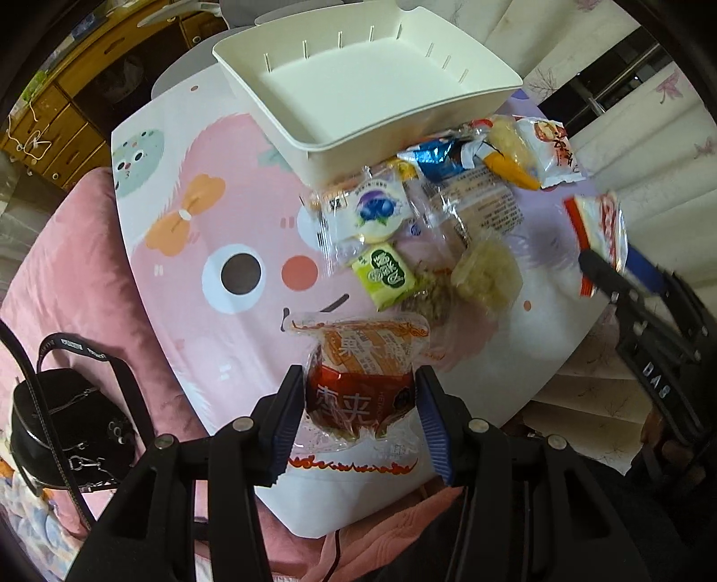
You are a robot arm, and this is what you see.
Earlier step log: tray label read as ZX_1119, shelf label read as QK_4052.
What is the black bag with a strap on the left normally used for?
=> It is used for carrying personal belongings.
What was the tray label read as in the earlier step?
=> ZX_1119
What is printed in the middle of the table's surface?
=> a pink cartoon face
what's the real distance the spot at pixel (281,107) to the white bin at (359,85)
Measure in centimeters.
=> 10.8
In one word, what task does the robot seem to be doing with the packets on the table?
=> Sorting
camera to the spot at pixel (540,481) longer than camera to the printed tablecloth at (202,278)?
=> Nope
